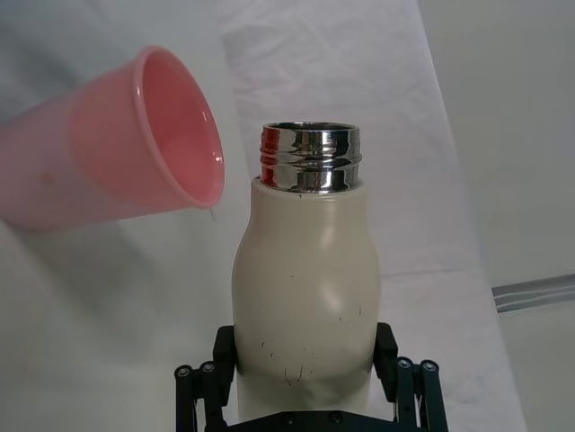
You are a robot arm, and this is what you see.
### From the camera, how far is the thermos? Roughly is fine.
135 mm

